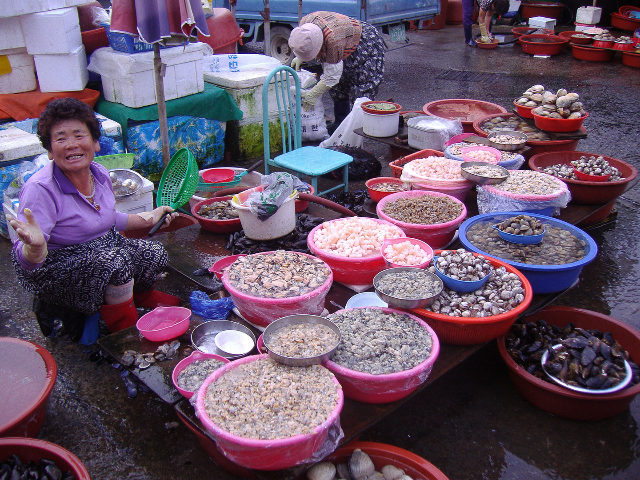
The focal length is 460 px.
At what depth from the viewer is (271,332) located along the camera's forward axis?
6.41 feet

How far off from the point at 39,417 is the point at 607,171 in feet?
13.5

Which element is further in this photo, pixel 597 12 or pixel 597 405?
pixel 597 12

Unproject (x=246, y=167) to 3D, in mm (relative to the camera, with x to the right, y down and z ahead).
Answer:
(-881, -870, 5477)

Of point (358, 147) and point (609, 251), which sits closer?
point (609, 251)

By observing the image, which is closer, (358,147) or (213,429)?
(213,429)

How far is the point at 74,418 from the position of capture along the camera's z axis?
233 cm

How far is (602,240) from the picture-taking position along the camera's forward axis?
3.91 metres

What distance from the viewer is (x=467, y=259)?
2.39 metres

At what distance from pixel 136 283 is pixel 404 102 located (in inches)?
231

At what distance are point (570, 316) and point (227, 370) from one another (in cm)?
203

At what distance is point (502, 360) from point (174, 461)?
1.81 m

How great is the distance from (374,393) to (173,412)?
1.14 m

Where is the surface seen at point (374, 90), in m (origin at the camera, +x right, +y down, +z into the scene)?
(0.64, -1.77, 5.40)

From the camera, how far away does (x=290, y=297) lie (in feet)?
6.86

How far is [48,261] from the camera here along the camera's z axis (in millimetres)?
2346

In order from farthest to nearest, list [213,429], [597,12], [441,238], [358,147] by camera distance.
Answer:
[597,12] → [358,147] → [441,238] → [213,429]

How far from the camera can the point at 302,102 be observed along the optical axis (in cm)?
536

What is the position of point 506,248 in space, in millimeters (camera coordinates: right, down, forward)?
(1094, 48, 2676)

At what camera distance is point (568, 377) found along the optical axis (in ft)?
7.36

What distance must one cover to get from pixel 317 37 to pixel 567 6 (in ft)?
39.3

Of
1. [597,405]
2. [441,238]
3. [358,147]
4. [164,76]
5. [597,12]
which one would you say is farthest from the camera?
[597,12]

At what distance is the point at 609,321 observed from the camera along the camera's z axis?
2562mm
